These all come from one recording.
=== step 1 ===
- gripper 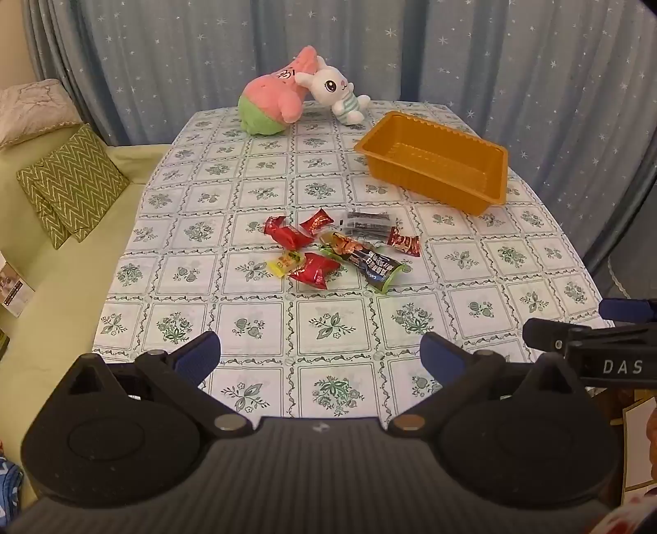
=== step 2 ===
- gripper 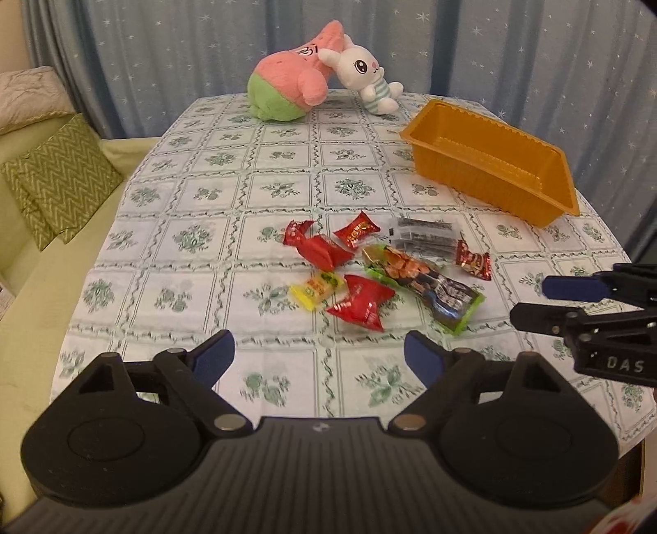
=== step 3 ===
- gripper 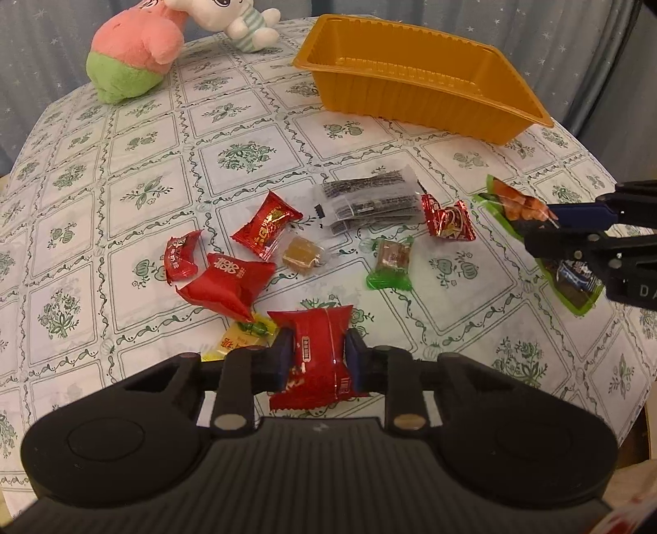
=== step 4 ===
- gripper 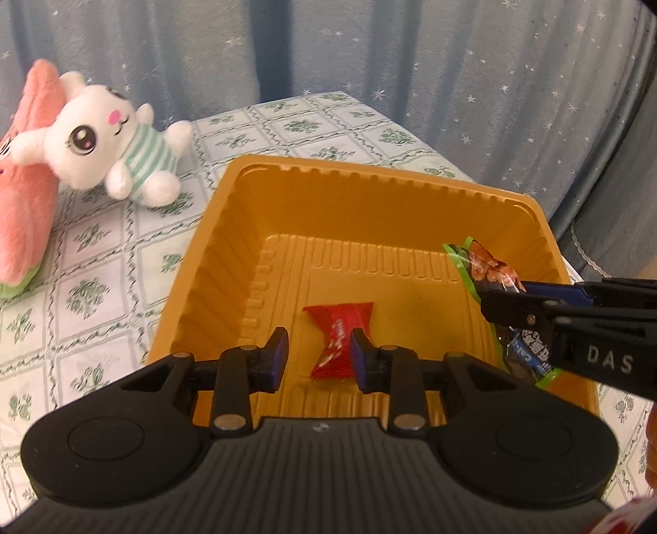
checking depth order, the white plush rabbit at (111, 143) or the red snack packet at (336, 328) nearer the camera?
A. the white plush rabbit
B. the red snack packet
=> B
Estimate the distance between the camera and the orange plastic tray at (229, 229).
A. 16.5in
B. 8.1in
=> B
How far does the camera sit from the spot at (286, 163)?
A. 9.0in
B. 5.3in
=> A
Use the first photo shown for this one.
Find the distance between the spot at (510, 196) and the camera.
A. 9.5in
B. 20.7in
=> B
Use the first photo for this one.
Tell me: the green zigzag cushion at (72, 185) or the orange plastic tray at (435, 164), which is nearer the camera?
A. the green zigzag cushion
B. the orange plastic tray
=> B
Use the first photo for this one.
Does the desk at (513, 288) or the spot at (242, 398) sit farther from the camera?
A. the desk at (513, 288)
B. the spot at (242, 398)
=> A
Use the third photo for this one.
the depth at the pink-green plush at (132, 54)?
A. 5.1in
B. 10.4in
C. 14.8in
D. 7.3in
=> B
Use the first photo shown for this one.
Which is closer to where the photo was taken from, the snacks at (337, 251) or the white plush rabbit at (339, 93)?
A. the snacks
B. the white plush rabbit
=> A
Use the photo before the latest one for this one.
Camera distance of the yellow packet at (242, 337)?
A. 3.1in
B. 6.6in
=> B
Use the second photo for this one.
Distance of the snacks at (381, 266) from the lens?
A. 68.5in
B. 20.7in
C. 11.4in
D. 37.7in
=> C
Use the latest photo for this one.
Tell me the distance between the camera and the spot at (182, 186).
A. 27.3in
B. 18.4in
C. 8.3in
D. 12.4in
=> D
